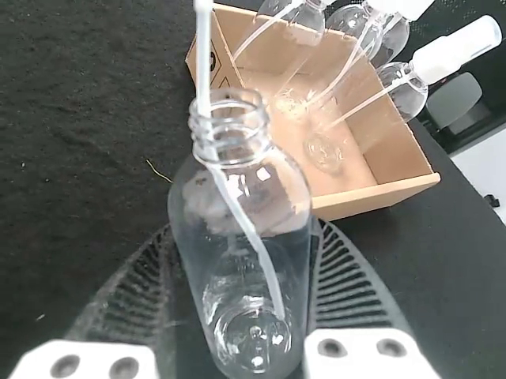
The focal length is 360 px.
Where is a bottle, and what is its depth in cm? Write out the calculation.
Location: (254, 343)
Opposite edges: (173, 233), (309, 233)
Size in pixels = 309 - 173 = 136 px
Actual size ≈ 4.3 cm
Distance from the camera = focal length * actual size / size in pixels = 360 * 4.3 / 136 = 11.4 cm
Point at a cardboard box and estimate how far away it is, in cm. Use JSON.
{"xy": [385, 170], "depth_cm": 30.9}
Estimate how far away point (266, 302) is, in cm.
11.6
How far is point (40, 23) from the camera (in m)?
0.238
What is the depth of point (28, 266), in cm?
17.1
